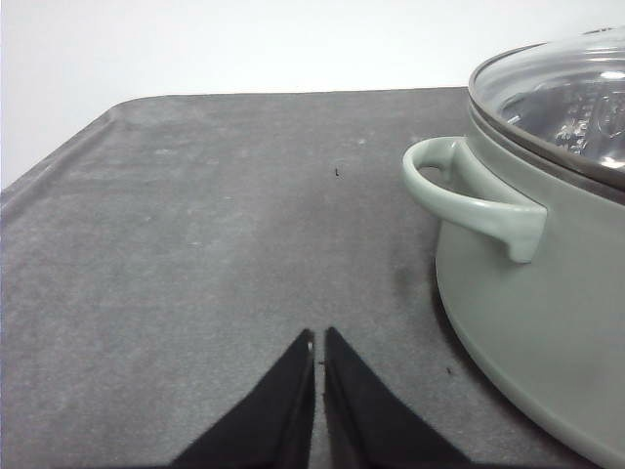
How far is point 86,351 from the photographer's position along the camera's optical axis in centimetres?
28.0

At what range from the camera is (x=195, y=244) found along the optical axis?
373 millimetres

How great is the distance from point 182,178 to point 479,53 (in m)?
0.492

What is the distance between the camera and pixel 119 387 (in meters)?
0.257

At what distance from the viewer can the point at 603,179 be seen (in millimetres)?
144

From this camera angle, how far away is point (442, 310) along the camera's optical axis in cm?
29.7

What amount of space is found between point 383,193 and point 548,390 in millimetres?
264

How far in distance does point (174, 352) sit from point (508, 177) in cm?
21.7

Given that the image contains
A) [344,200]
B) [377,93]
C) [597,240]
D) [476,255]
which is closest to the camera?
[597,240]

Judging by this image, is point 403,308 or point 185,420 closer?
point 185,420

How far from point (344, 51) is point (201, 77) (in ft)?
0.754

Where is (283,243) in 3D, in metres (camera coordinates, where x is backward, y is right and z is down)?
(-0.370, -0.035, 0.008)

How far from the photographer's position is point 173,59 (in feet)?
2.282

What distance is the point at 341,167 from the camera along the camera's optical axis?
48.6cm

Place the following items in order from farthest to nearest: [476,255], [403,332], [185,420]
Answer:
[403,332] > [185,420] > [476,255]

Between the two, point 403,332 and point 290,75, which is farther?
point 290,75

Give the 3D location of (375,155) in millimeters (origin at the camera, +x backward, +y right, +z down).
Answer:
(-507, 58, -89)

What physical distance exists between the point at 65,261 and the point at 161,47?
0.451m

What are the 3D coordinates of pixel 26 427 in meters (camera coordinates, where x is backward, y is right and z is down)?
(-0.238, -0.160, 0.104)

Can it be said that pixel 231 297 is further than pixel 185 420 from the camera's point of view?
Yes

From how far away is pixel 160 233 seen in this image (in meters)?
0.390

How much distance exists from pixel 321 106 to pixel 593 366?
557 mm

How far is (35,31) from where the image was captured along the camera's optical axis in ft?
2.210
